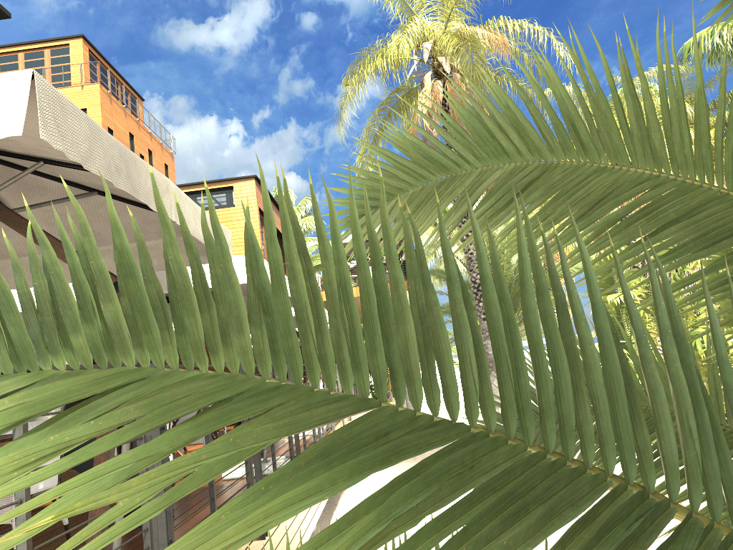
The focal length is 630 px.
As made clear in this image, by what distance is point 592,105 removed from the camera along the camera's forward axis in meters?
1.40

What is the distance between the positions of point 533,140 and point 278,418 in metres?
1.15

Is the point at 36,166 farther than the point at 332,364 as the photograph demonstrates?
Yes

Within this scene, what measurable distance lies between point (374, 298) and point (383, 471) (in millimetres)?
16262

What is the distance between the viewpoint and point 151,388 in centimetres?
63

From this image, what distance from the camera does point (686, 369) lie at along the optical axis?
617mm

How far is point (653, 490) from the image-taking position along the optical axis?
54 cm

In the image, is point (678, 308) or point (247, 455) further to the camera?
point (678, 308)

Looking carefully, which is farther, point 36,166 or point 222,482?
point 222,482

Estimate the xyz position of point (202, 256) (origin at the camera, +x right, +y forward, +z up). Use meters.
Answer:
(-1.09, 4.24, 0.05)

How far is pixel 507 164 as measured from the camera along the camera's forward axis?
5.27ft

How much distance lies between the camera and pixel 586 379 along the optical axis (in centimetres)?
60

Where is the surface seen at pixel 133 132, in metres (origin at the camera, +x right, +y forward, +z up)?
(-11.99, 32.66, 6.73)

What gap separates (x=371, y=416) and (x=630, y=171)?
38.7 inches

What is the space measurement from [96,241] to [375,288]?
13.0 ft

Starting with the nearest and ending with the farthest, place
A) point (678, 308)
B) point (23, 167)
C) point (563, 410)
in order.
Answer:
point (563, 410) → point (678, 308) → point (23, 167)

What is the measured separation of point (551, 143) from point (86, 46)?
34586 mm

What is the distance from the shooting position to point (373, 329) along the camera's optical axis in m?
0.65

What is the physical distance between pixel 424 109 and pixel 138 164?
1361 cm

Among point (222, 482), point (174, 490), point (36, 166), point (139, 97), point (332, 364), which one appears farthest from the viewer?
point (139, 97)

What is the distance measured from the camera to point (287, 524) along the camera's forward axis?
521cm

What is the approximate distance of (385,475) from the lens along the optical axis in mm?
15539

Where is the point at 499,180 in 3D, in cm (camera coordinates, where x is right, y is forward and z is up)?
(33, 159, 21)
